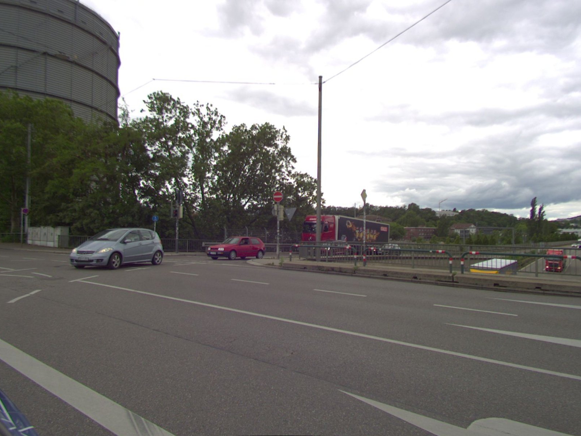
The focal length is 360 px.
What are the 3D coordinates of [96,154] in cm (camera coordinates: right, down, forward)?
(-1752, -557, 3228)

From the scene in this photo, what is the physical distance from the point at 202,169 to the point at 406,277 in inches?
906

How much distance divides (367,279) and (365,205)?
195 inches

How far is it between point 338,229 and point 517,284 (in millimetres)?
26640

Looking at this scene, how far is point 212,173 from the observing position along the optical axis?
116 feet

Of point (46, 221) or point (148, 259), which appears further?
point (46, 221)

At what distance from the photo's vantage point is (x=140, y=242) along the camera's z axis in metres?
14.8

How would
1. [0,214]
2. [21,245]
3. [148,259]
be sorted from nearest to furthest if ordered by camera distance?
[148,259]
[21,245]
[0,214]

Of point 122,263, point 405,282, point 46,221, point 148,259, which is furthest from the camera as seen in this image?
point 46,221

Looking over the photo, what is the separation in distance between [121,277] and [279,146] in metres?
30.3

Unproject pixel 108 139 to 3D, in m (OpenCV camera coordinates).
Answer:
(-15.67, -6.58, 30.87)

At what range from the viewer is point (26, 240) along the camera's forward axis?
107 ft

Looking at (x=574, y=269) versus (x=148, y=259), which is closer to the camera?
(x=574, y=269)

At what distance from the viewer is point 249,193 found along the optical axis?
4198 centimetres

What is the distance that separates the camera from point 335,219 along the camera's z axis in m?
36.4

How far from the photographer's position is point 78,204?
26.7 metres

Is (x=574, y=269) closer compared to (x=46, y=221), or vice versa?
(x=574, y=269)

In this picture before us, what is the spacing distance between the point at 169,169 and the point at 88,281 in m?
21.1

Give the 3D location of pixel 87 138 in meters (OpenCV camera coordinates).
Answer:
(-17.60, -6.66, 31.01)

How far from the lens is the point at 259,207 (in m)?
36.7

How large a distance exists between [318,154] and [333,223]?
43.5 ft

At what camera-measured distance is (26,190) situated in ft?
115

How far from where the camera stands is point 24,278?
10361mm
